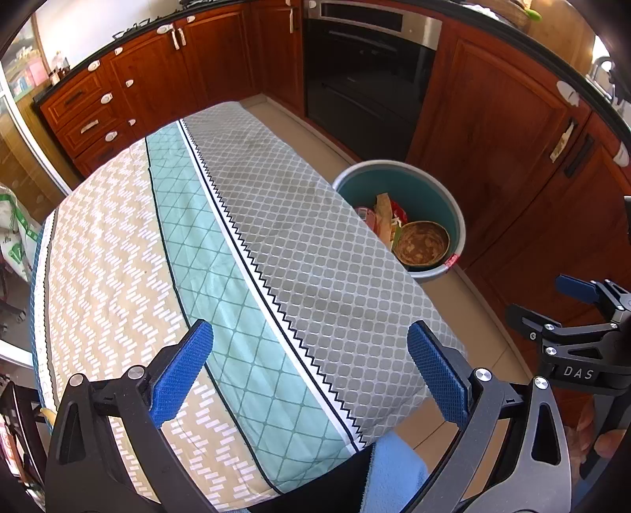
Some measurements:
A string stretched from pixel (214, 367) to pixel (354, 256) would measure 17.4 centimeters.
Of pixel (354, 256) and pixel (411, 396), the more distant from the viewpoint is pixel (354, 256).
Of the two, pixel (110, 355) and pixel (172, 142), the farther is pixel (172, 142).
The nearer to the camera, of pixel (214, 367) and pixel (138, 271), is pixel (214, 367).
The distance from the camera to pixel (209, 219) is 27.5 centimeters.
